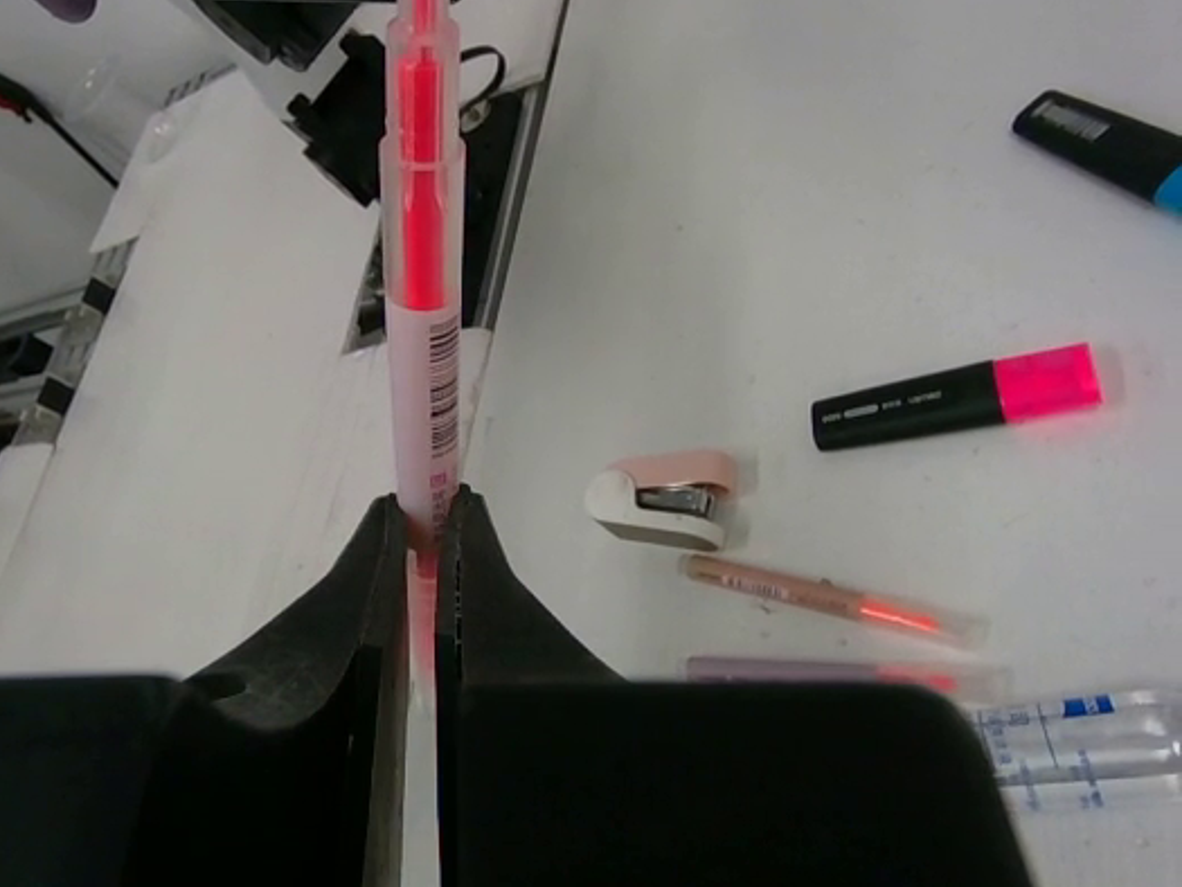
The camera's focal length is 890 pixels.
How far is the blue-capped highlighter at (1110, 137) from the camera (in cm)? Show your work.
Actual size: about 2.6 cm
Edges: (1094, 173), (1121, 116)
Apparent size = sqrt((1121 - 1094)^2 + (173 - 116)^2) = 63 px
Depth = focal length * actual size / apparent size = 890 * 2.6 / 63 = 36.7 cm
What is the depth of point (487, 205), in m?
0.599
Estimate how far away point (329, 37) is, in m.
0.295
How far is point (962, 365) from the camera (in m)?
0.372
